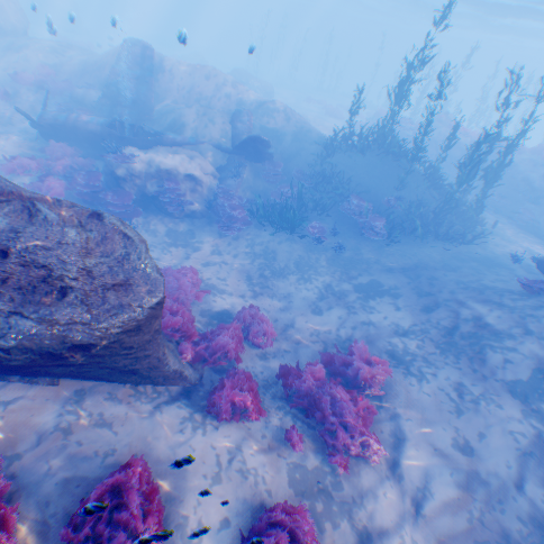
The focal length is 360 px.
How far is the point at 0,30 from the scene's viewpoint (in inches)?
985

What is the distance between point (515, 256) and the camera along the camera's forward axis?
14075mm

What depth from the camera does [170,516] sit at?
445cm

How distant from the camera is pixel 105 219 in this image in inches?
236

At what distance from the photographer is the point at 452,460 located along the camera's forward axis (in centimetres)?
684

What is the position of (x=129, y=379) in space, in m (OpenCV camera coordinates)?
(-2.62, 1.97, 6.71)

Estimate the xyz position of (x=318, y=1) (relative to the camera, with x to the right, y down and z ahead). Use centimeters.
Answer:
(945, -5470, 7119)

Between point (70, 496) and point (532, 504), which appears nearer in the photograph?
point (70, 496)

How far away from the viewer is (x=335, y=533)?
5.32 metres

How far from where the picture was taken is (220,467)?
17.7ft

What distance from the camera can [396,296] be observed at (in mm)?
11876

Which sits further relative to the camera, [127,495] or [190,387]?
[190,387]

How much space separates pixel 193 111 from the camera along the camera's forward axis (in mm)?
16921

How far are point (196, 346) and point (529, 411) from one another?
706 centimetres

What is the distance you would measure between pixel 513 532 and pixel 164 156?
49.6 feet

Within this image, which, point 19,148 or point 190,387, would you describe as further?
point 19,148

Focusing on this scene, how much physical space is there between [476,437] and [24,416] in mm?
7896

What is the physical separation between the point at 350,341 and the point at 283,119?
14.0m

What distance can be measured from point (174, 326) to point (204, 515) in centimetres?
411

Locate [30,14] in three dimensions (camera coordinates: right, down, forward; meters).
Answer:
(-31.15, -33.40, 45.95)

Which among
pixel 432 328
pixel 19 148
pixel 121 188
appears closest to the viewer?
pixel 432 328

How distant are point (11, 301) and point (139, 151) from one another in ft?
39.5

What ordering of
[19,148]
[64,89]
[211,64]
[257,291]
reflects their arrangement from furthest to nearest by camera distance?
[211,64]
[64,89]
[19,148]
[257,291]
